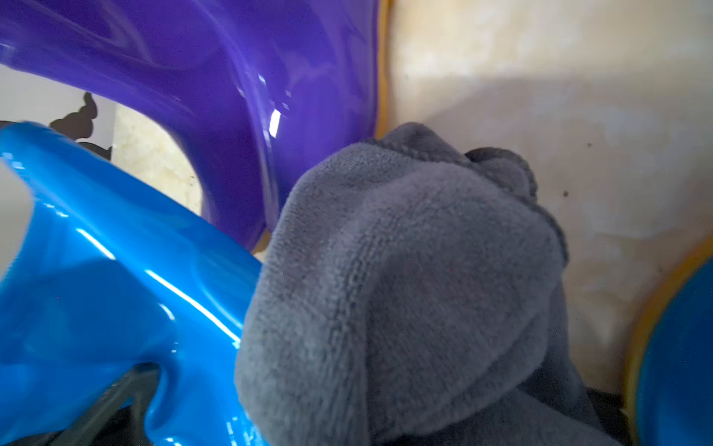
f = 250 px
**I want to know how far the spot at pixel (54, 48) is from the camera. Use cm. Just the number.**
12.5

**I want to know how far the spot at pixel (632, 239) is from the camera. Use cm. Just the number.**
11.8

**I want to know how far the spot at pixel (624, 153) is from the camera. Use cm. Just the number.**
12.0

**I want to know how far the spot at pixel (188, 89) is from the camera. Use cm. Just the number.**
16.5

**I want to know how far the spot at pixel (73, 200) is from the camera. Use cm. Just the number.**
10.3

